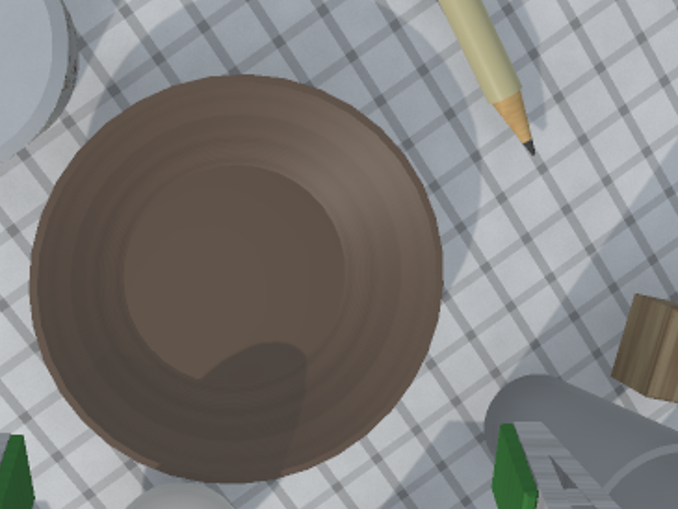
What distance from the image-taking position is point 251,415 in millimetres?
387

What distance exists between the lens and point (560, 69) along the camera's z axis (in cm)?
40.3

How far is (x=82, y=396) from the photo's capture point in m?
0.357

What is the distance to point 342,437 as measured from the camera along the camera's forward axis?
38.4 centimetres

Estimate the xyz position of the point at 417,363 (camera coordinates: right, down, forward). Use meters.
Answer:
(0.031, 0.044, 0.384)

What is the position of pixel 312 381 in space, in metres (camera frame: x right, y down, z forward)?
(-0.011, 0.053, 0.392)

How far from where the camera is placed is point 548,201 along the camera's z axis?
412mm

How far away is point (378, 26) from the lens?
382mm

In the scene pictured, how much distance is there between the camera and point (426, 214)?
37.5 cm

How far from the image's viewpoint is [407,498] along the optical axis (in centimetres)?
42.2

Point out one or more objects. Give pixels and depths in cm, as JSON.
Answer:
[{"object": "marker", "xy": [474, 28], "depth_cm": 37.6}, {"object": "cup", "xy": [658, 495], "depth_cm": 37.7}, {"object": "plate", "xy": [236, 279], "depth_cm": 38.2}]
